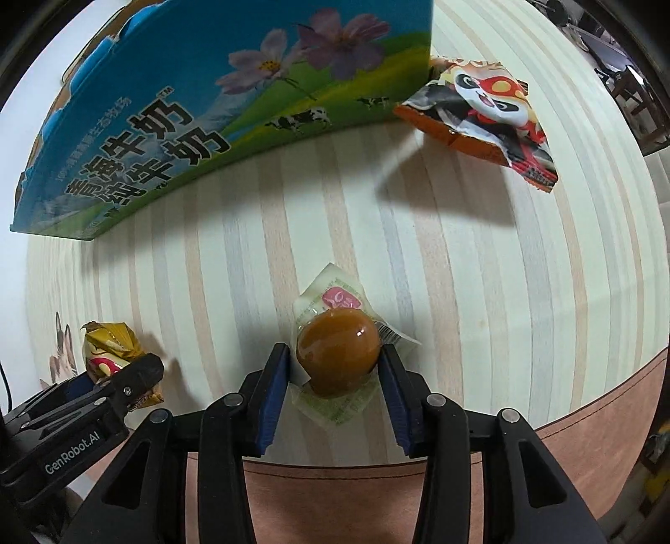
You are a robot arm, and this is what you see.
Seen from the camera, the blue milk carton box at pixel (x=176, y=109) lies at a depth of 7.4 cm.
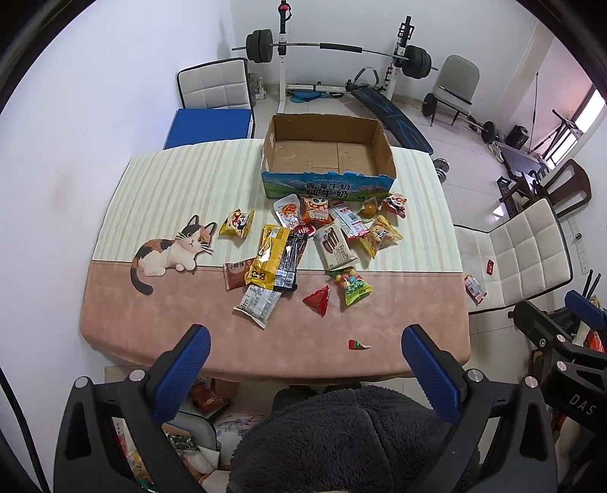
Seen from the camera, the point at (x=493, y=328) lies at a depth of 111.2 cm.
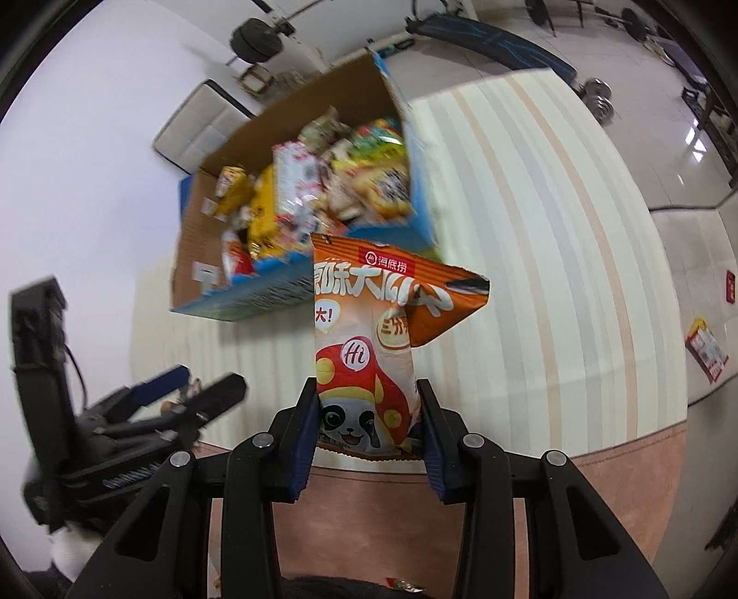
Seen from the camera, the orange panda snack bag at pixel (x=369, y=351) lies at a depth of 9.9 cm.
